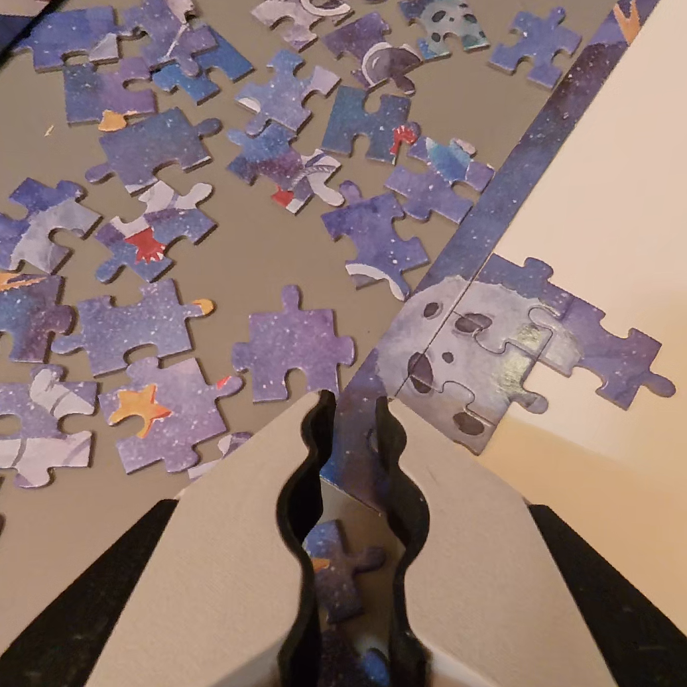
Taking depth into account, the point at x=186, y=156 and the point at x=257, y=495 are 151 millimeters apart.
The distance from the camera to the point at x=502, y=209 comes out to 199 millimeters.
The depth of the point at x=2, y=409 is 164 millimeters.
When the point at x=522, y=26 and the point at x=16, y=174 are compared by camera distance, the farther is the point at x=522, y=26.
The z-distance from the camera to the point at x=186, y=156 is 209 millimeters.
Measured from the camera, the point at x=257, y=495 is 94 millimeters away.
